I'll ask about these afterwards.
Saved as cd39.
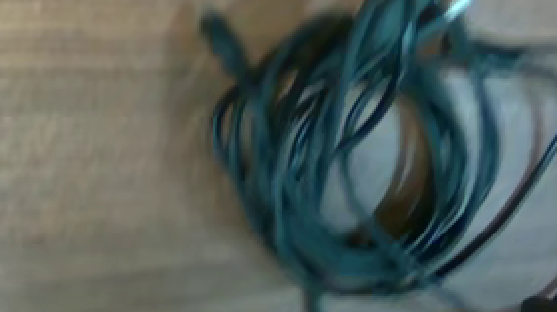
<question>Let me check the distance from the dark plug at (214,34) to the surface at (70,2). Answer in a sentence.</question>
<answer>Measured in 3D, the distance from the dark plug at (214,34) to the surface at (70,2) is 0.05 m.</answer>
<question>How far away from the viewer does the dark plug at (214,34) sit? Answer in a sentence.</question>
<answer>The dark plug at (214,34) has a depth from the camera of 0.21 m.</answer>
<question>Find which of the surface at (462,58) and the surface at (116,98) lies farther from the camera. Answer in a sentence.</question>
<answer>Ranking the surface at (462,58) and the surface at (116,98) by depth, the farther comes out as the surface at (462,58).</answer>
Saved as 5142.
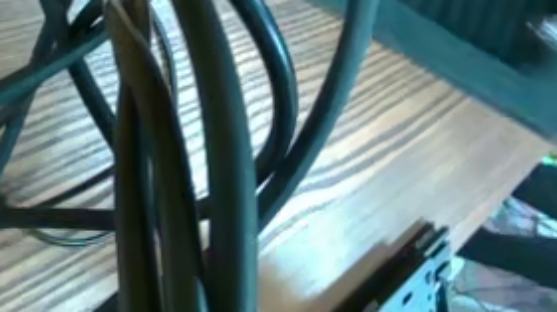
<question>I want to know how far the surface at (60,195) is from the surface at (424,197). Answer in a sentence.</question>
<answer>As the crow flies, the surface at (60,195) to the surface at (424,197) is 0.35 m.</answer>
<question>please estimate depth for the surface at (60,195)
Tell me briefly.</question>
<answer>The surface at (60,195) is at a depth of 0.28 m.</answer>
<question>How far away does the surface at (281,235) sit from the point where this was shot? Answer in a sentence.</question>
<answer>The surface at (281,235) has a depth from the camera of 0.41 m.</answer>
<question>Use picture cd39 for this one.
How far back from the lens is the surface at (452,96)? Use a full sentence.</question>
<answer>The distance between the camera and the surface at (452,96) comes out to 0.25 m.</answer>
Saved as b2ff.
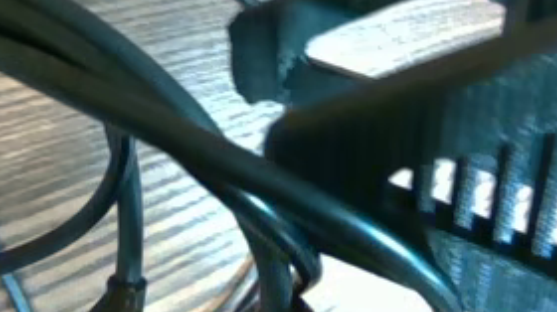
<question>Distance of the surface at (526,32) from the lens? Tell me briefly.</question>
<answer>The depth of the surface at (526,32) is 0.07 m.</answer>
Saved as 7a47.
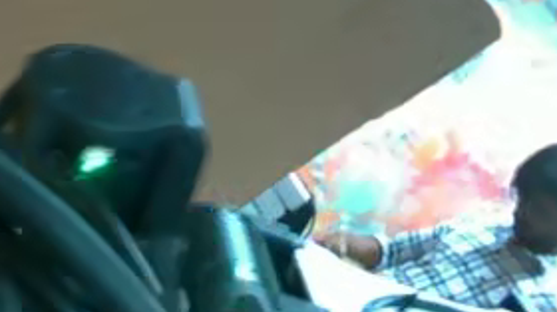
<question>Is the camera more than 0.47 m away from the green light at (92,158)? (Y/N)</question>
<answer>N</answer>
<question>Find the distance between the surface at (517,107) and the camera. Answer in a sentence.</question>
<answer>The distance between the lens and the surface at (517,107) is 2.44 m.</answer>
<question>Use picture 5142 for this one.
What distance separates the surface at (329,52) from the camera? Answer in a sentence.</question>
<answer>Seen from the camera, the surface at (329,52) lies at a depth of 0.42 m.</answer>
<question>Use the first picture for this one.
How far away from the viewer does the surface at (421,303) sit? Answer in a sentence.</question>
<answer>The surface at (421,303) lies at roughly 0.25 m from the camera.</answer>
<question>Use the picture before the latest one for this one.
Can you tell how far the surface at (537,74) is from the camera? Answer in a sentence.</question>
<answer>The camera is separated from the surface at (537,74) by 0.07 m.</answer>
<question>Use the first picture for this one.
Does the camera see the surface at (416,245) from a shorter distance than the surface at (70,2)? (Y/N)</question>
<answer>N</answer>
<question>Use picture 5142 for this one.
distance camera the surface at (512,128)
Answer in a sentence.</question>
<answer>Relative to the camera, the surface at (512,128) sits at a depth of 0.69 m.</answer>
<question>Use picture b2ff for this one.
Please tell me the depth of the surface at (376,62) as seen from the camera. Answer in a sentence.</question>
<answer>The surface at (376,62) appears at a camera distance of 0.22 m.</answer>
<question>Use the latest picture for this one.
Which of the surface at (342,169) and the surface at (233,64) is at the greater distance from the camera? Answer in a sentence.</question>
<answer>Of the pair the surface at (342,169) and the surface at (233,64), the one farther out is the surface at (342,169).</answer>
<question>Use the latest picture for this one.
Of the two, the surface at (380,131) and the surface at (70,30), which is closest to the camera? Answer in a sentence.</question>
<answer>Checking the surface at (380,131) against the surface at (70,30), the one with less depth is the surface at (70,30).</answer>
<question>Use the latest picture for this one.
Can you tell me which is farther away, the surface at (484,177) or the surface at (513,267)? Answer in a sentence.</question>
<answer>Seen from the camera, of the surface at (484,177) and the surface at (513,267) the further one is the surface at (484,177).</answer>
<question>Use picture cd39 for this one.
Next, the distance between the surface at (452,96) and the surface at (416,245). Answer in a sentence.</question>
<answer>The surface at (452,96) and the surface at (416,245) sit about 0.06 m from each other.</answer>
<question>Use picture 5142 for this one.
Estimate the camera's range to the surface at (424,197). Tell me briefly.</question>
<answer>The camera depth at the surface at (424,197) is 0.56 m.</answer>
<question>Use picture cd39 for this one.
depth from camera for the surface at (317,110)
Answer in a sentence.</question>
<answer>The distance from the camera to the surface at (317,110) is 0.20 m.</answer>
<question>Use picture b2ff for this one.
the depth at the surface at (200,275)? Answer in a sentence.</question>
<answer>The surface at (200,275) lies at roughly 0.19 m from the camera.</answer>
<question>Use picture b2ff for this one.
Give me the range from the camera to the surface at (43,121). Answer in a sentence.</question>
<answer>Relative to the camera, the surface at (43,121) sits at a depth of 0.15 m.</answer>
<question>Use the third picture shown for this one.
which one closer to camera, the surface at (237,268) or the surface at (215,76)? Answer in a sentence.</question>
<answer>Of the surface at (237,268) and the surface at (215,76), the lower depth value goes to the surface at (215,76).</answer>
